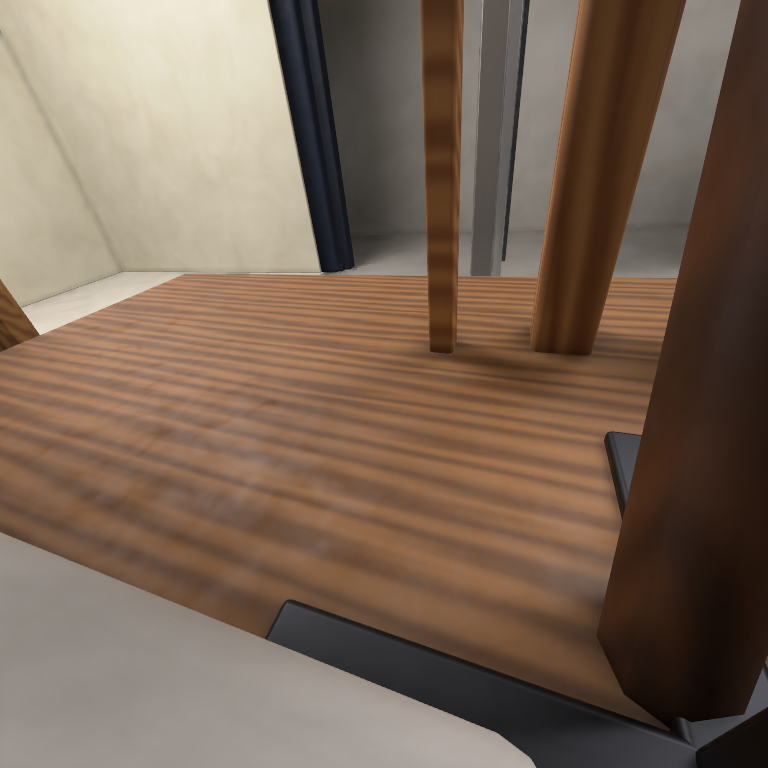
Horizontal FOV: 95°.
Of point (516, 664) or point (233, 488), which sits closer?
point (516, 664)

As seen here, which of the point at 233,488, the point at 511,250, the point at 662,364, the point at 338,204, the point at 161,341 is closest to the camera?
the point at 662,364

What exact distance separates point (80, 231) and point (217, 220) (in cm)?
168.1

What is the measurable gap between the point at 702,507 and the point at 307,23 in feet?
12.093

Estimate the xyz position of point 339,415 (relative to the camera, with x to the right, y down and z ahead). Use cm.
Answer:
(-4.6, 3.2, 36.2)

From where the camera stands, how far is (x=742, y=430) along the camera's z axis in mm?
123

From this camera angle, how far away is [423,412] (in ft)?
1.158

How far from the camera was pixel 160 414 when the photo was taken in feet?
1.294

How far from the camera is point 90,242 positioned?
12.772 feet

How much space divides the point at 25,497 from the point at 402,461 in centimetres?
33.2

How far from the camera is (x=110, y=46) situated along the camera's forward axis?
2856 mm

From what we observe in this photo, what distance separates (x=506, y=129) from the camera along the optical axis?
2.147 metres

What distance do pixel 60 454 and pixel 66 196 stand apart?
4860mm

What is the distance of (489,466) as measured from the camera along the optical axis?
28.8 centimetres

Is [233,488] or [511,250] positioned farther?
[511,250]

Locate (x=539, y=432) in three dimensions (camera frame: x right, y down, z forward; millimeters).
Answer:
(139, 43, 314)

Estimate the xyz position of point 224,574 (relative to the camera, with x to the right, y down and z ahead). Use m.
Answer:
(-0.106, 0.126, 0.234)

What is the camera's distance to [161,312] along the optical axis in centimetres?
67.7

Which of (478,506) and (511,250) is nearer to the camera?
(478,506)

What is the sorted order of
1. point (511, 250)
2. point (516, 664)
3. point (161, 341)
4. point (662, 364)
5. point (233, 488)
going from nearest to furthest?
point (662, 364), point (516, 664), point (233, 488), point (161, 341), point (511, 250)

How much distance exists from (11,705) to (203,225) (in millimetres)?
4153

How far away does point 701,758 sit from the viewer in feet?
0.452

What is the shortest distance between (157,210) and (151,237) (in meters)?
0.354
